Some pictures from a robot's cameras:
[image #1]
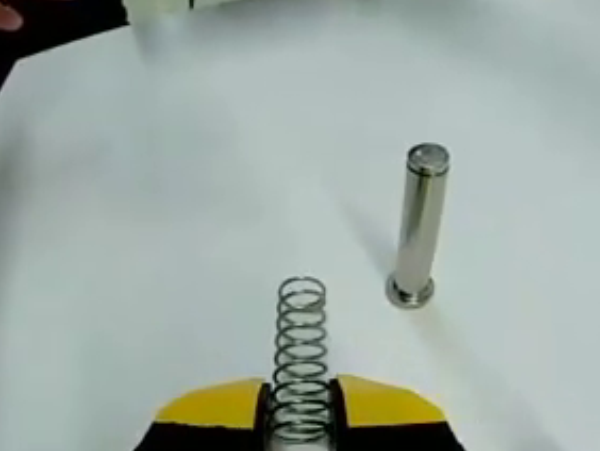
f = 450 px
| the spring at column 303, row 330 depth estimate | 143 mm |
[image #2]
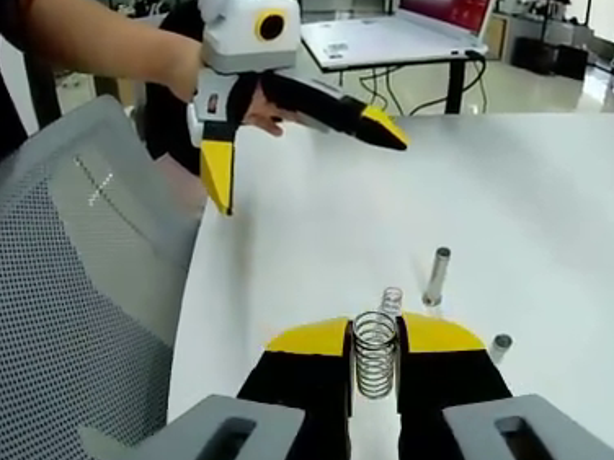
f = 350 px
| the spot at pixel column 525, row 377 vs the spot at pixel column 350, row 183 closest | the spot at pixel column 525, row 377 |
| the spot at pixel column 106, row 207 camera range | 269 mm |
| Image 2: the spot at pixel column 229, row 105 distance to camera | 241 mm |
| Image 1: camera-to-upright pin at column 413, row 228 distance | 127 mm |
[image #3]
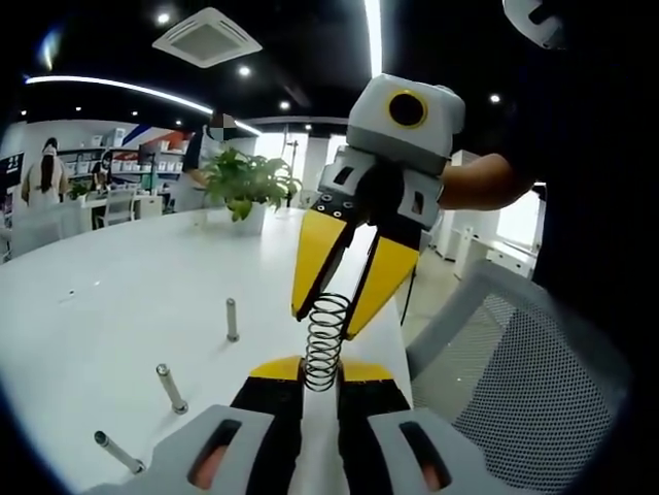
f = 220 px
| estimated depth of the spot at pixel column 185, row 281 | 366 mm |
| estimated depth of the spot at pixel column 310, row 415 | 164 mm |
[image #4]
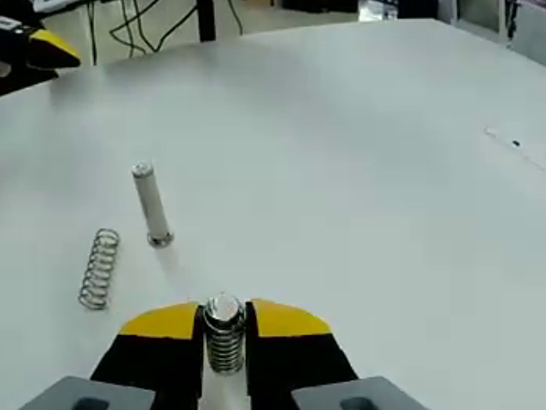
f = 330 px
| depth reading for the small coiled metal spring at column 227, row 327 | 116 mm |
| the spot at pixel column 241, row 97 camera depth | 359 mm |
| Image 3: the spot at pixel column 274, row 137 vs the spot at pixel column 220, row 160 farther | the spot at pixel column 274, row 137 |
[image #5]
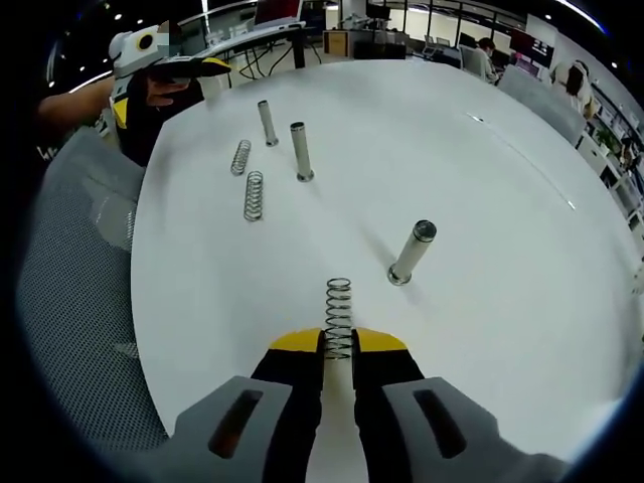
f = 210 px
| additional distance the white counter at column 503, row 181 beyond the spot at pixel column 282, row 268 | 45 mm |
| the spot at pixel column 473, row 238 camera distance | 152 mm |
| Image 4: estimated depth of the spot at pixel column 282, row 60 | 460 mm |
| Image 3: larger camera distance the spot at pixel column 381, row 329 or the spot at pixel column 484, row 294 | the spot at pixel column 381, row 329 |
